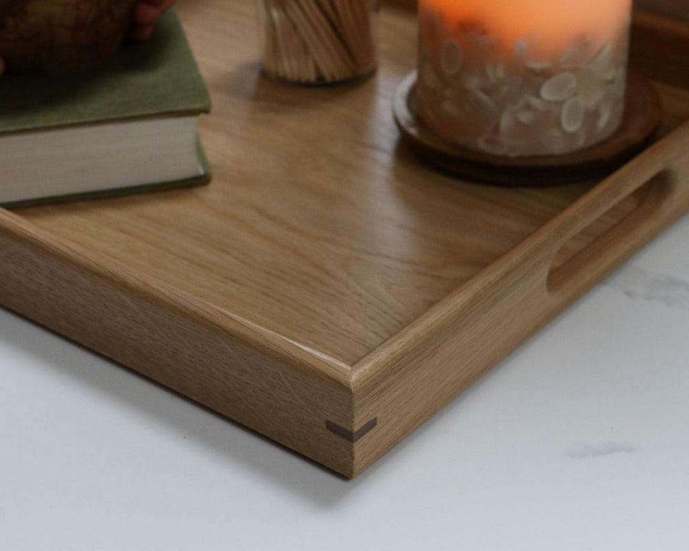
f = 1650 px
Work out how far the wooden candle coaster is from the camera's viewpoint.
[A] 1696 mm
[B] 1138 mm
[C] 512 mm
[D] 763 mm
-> [D] 763 mm
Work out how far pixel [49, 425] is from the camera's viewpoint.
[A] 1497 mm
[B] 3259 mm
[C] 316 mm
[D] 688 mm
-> [D] 688 mm
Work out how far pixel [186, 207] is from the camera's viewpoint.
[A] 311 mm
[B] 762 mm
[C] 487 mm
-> [B] 762 mm
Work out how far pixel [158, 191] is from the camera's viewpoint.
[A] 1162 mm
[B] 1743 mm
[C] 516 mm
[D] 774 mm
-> [D] 774 mm
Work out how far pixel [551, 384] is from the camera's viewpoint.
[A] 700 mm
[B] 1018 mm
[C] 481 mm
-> [A] 700 mm
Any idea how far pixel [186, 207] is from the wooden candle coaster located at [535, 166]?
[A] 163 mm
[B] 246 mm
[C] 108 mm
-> [A] 163 mm
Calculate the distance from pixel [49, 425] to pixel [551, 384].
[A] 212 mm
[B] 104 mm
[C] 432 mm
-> [A] 212 mm
